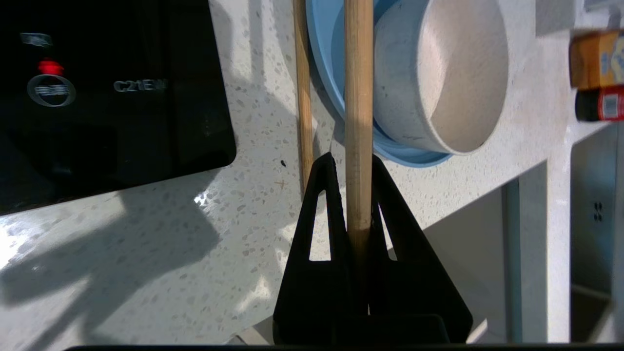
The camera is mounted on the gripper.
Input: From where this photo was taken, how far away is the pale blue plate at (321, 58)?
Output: 16.6 cm
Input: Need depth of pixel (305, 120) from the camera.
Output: 18.3 cm
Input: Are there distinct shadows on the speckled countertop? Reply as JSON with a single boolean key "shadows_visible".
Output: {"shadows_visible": true}
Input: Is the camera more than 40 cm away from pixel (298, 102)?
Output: nope
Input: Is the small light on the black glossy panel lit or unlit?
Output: The small light is lit.
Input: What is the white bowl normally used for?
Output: Holding food
